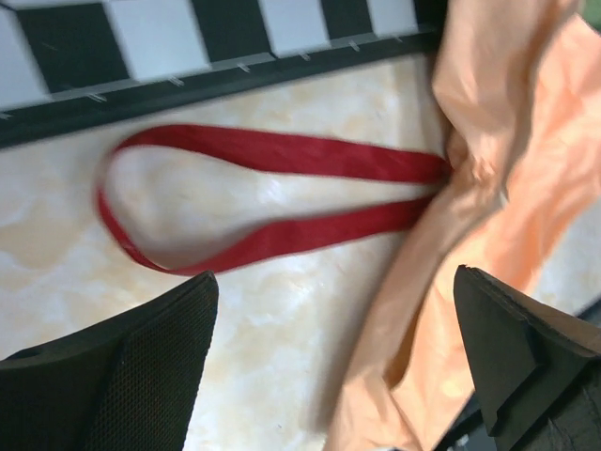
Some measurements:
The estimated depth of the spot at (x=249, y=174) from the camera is 245 mm.
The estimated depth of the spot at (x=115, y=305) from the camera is 222 mm.
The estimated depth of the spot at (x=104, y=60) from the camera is 188 mm.
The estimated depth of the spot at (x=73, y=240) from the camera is 210 mm.
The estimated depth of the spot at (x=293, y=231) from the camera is 261 mm.
